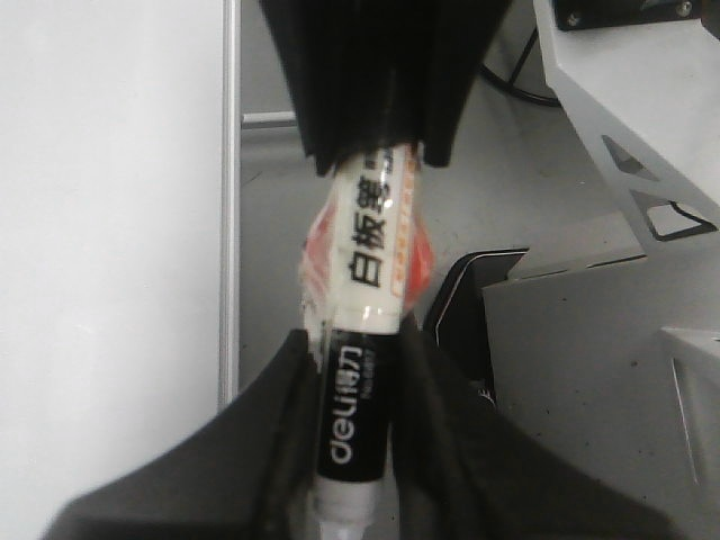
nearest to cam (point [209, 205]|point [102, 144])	Point [102, 144].
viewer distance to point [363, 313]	0.11 metres.
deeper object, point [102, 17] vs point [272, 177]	Point [272, 177].
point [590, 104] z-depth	0.38 metres.
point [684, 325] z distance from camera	0.49 metres.
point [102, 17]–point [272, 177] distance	0.82 metres.
